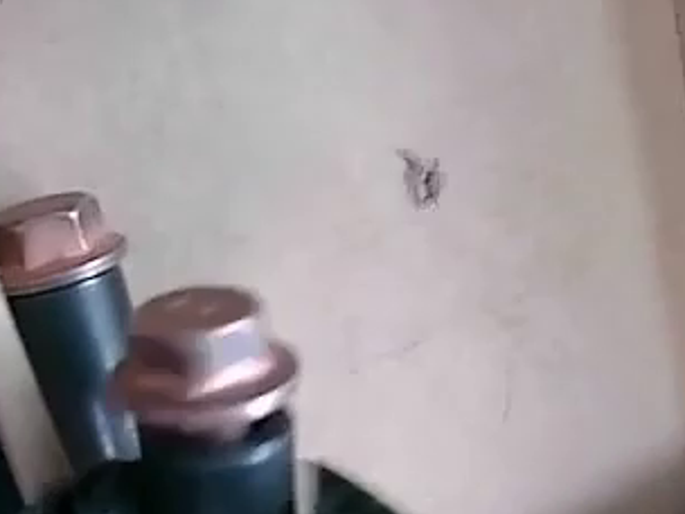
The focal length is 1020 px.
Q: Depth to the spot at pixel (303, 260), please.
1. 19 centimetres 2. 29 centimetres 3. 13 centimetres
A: 1. 19 centimetres
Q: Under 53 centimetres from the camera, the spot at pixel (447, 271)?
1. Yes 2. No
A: 1. Yes
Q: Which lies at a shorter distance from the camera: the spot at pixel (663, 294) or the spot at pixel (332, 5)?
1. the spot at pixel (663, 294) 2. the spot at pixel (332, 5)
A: 2. the spot at pixel (332, 5)
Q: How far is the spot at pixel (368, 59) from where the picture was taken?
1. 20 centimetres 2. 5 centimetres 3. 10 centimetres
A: 1. 20 centimetres
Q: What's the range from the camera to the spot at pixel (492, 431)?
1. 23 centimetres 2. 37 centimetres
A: 1. 23 centimetres
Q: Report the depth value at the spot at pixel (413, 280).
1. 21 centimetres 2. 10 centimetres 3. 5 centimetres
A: 1. 21 centimetres
